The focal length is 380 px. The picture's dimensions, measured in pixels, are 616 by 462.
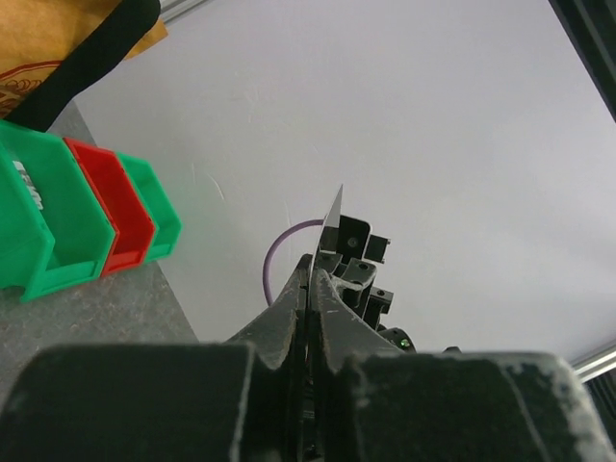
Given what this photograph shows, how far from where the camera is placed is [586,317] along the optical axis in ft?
2.459

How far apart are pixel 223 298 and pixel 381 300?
1.756ft

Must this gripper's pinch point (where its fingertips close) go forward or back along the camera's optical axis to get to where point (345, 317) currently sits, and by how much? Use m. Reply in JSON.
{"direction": "back", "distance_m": 0.052}

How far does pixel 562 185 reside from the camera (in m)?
0.740

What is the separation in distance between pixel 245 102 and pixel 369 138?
260 mm

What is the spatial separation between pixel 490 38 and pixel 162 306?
814 mm

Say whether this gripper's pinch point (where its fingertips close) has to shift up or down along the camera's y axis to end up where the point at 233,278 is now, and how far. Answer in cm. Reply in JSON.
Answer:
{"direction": "down", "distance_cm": 7.5}

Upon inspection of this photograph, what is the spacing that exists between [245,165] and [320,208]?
0.176 metres

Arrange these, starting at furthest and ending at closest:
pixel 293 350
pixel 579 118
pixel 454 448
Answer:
pixel 579 118, pixel 293 350, pixel 454 448

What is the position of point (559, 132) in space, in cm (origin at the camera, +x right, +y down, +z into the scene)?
(48.7, -19.8, 73.9)

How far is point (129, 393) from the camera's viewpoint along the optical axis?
3.1 cm

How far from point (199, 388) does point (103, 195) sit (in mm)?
651

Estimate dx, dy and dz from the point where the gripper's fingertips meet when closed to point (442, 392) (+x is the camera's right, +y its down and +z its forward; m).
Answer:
(0.013, -0.006, -0.118)

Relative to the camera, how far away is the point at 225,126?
2.513 ft

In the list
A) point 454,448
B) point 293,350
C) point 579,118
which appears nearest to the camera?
point 454,448

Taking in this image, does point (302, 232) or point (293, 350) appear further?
point (302, 232)

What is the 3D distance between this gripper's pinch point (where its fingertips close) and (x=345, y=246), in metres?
0.183

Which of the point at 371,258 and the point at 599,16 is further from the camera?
the point at 599,16

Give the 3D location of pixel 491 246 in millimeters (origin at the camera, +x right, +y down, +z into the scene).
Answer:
(354, 29, 749)

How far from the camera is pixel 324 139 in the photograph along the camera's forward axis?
0.759m

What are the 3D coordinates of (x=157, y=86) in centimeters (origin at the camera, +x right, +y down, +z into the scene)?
(-32.1, -29.9, 76.7)

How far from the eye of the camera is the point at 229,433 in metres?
0.030

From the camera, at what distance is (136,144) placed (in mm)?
765

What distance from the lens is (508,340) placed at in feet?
2.480

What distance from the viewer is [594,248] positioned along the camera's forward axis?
29.17 inches

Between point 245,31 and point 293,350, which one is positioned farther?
point 245,31

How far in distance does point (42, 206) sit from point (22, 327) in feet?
0.519
